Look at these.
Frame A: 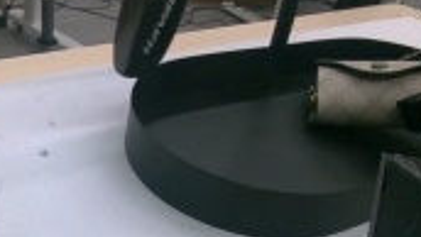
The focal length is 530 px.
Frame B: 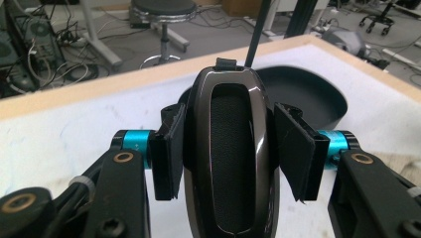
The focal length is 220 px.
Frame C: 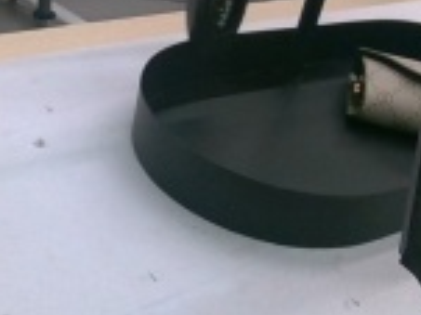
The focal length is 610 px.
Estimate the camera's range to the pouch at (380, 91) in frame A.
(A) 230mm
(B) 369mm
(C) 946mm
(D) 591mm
(B) 369mm
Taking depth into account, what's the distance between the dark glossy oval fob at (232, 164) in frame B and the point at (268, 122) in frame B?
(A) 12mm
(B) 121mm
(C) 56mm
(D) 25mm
(D) 25mm
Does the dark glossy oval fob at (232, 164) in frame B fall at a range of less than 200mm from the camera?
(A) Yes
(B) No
(A) Yes
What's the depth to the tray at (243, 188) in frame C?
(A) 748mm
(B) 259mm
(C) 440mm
(B) 259mm
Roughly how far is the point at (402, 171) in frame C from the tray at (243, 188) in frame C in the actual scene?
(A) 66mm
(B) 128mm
(B) 128mm
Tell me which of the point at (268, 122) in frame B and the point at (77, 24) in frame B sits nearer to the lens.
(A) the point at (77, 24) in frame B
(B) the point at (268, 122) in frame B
(B) the point at (268, 122) in frame B
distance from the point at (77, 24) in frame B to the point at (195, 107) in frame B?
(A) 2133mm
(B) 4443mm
(A) 2133mm
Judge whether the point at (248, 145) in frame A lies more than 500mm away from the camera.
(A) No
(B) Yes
(A) No
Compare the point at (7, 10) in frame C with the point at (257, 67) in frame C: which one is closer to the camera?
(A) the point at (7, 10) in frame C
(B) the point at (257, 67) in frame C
(B) the point at (257, 67) in frame C
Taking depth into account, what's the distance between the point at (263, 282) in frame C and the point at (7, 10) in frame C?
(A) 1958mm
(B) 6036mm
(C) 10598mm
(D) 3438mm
(A) 1958mm
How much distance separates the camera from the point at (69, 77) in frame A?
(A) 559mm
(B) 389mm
(B) 389mm
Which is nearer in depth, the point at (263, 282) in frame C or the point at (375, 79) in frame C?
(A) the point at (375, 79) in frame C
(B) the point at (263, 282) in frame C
(B) the point at (263, 282) in frame C
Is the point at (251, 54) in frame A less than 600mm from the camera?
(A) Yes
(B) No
(A) Yes
